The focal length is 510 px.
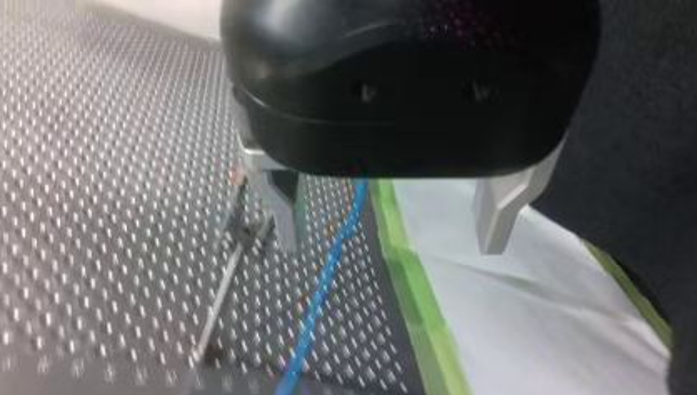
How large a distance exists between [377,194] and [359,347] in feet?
0.917

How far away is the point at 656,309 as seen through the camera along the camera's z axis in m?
0.760

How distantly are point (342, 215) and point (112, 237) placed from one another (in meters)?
0.261

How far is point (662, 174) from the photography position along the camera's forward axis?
2.581ft

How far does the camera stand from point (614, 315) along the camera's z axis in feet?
2.308

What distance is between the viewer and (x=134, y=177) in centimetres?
52.0

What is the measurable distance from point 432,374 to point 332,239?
18.4cm

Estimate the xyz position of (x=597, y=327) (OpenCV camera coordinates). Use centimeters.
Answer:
(33.0, 17.2, 66.4)

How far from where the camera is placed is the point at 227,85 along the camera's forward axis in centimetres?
77.5

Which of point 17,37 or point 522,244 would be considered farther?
point 522,244

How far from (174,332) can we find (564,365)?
41.7cm

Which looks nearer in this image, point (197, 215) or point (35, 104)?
point (197, 215)

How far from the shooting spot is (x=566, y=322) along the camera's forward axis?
638 millimetres

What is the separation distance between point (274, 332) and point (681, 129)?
27.21 inches

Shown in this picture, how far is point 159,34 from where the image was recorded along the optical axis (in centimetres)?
82.2

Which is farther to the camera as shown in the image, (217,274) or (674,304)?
(674,304)

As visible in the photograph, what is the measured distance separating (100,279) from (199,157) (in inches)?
8.70

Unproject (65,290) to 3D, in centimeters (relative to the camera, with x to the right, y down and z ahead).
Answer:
(-21.2, 7.0, 38.2)

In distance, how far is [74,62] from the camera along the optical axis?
25.54 inches

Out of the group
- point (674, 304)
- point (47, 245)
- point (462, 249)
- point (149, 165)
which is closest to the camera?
point (47, 245)

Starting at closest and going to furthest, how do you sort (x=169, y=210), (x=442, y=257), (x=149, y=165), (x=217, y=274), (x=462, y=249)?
(x=217, y=274), (x=169, y=210), (x=149, y=165), (x=442, y=257), (x=462, y=249)

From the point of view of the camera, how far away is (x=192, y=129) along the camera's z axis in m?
0.635

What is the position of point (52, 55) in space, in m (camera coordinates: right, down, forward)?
(-0.367, -0.176, 0.640)
